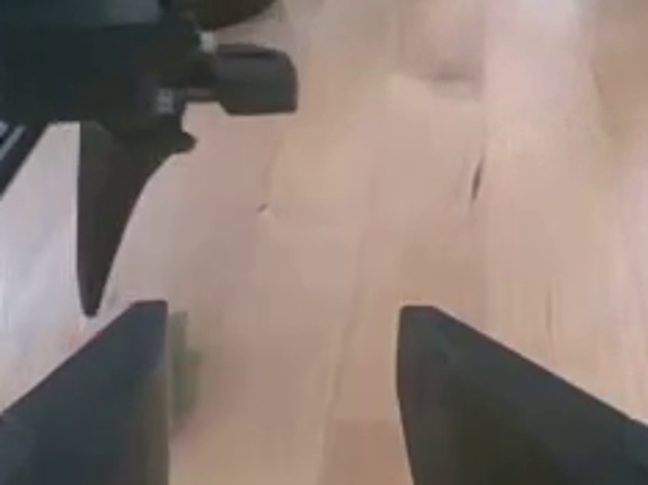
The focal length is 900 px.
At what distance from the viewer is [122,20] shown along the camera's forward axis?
0.773 ft

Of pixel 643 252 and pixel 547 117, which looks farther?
pixel 547 117

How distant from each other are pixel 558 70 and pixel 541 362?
18.5 cm

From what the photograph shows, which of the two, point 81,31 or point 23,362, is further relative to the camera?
point 23,362

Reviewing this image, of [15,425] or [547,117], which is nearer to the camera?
[15,425]

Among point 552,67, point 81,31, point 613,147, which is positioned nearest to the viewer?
point 81,31

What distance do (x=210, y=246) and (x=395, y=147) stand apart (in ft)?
0.317

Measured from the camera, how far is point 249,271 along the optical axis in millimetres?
357

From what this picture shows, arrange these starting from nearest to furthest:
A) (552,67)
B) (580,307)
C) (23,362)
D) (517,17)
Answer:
(580,307), (23,362), (552,67), (517,17)

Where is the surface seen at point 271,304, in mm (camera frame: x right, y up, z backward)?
(-21, -23, -340)

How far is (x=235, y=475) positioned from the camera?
0.920 ft

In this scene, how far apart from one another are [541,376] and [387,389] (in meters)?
0.215

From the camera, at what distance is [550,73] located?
1.419 ft

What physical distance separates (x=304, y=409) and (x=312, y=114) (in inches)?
7.47

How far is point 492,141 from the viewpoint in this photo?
397 mm

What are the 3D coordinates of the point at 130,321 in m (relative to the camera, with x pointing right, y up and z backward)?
(-0.021, -0.008, -0.093)

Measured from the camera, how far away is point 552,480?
2.79 inches

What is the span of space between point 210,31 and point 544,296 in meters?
0.305

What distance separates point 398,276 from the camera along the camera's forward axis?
0.340 m

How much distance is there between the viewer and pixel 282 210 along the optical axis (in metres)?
0.385

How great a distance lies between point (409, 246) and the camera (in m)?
0.352

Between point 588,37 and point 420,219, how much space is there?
0.505 ft

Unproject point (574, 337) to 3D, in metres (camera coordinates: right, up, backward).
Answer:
(0.080, -0.030, -0.302)
